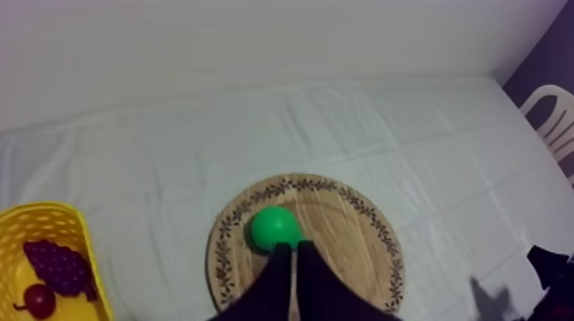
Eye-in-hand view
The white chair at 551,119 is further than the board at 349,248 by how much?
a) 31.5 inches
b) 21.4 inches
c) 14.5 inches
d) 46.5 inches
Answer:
c
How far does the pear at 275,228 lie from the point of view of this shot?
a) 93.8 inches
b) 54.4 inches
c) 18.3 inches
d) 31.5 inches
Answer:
c
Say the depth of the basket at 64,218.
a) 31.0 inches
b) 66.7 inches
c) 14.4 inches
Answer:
c
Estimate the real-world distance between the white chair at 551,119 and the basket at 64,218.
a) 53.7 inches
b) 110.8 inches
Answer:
a
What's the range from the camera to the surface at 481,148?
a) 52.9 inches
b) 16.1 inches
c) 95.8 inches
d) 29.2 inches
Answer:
d
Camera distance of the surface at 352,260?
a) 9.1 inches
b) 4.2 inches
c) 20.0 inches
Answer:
c
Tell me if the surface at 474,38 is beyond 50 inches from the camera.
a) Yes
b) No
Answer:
b
